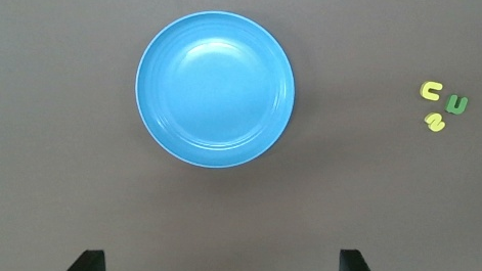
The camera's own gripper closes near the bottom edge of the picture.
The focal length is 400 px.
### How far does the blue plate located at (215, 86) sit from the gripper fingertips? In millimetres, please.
361 mm, roughly.

